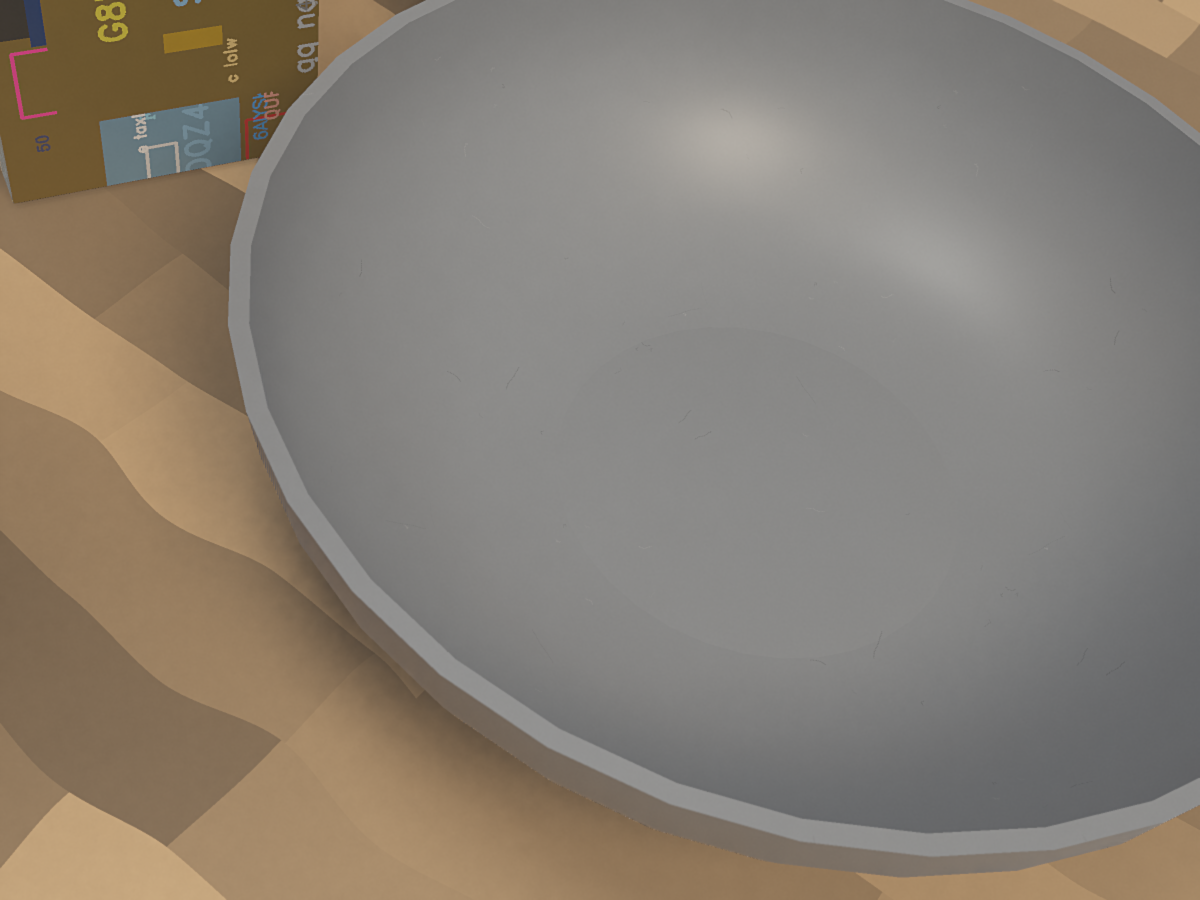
Of the surface at column 875, row 764 and the surface at column 161, row 181, which has the smaller depth? Answer: The surface at column 875, row 764.
Who is nearer to the camera, the surface at column 619, row 85 or the surface at column 402, row 447? Answer: The surface at column 402, row 447.
How far is the bowl at pixel column 753, row 412 from me, looking through this camera? Answer: 29.2 centimetres.
Estimate how far from the lens the surface at column 362, row 513 is. Answer: 24.2 centimetres.
